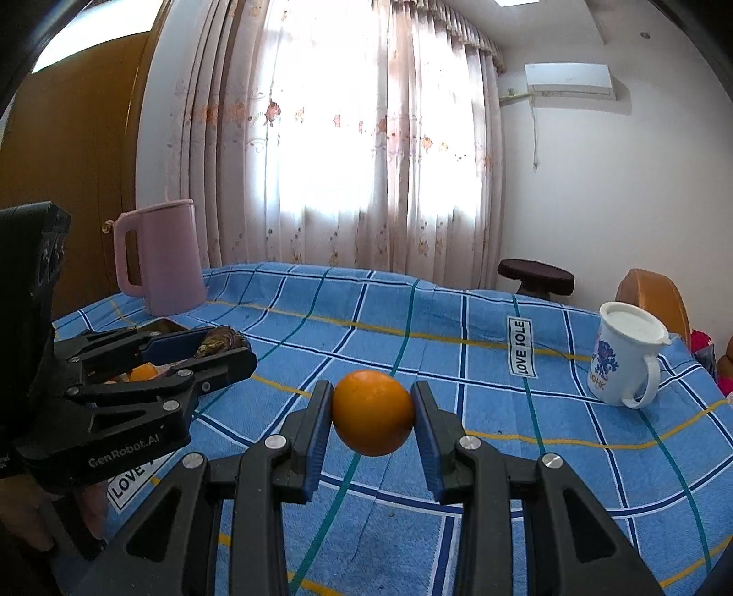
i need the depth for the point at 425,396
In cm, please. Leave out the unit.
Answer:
10.5
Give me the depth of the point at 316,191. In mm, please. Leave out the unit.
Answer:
1226
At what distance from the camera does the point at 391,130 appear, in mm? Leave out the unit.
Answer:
1265
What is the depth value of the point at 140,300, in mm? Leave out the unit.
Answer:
467
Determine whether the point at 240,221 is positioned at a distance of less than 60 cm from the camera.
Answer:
No.
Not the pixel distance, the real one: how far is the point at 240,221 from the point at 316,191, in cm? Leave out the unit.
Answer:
39.8
